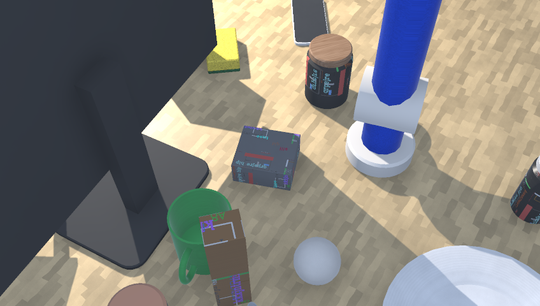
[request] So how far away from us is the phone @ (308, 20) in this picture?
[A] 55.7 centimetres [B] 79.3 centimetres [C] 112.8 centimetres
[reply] C
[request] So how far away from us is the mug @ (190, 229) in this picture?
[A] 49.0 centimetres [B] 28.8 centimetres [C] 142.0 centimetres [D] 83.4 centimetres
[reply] D
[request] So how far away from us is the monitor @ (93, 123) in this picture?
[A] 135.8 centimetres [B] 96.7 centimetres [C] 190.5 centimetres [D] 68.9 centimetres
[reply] D
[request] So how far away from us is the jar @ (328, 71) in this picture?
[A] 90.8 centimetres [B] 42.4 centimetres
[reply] A
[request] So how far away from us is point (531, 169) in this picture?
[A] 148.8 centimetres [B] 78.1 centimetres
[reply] B
